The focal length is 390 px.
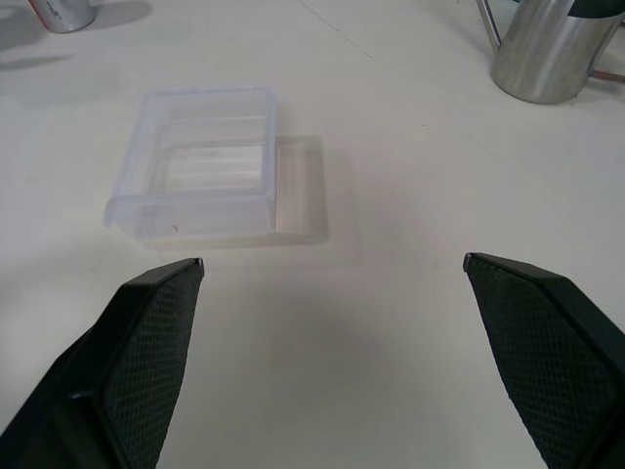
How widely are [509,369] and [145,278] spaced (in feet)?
0.259

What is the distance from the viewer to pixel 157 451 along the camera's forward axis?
0.071m

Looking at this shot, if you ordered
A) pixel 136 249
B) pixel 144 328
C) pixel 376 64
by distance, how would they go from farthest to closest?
pixel 376 64 > pixel 136 249 > pixel 144 328

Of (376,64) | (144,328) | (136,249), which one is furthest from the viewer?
(376,64)

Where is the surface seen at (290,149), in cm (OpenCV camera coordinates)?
(-1.5, -7.0, 31.4)

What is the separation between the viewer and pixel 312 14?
0.441 metres

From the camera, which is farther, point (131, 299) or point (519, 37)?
point (519, 37)

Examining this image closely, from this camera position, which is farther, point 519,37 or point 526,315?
point 519,37

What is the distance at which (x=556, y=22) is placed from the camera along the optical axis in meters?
0.302

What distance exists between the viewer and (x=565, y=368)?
2.57 inches

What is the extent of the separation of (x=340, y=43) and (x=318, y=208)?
0.734ft

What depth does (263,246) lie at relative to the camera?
0.262 m

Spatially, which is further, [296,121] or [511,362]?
[296,121]

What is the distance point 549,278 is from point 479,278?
23 millimetres

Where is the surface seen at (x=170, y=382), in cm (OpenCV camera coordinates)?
(-2.8, 3.0, 7.8)

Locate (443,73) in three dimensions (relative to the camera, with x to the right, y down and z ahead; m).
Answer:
(0.129, -0.156, 0.369)

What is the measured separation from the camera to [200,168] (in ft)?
0.968

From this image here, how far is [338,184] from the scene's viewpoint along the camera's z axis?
29.1 cm

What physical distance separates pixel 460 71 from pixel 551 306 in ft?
1.183

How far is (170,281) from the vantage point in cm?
8.1

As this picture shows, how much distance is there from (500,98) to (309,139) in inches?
7.07

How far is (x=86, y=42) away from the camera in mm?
401

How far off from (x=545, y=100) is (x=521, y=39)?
0.183ft
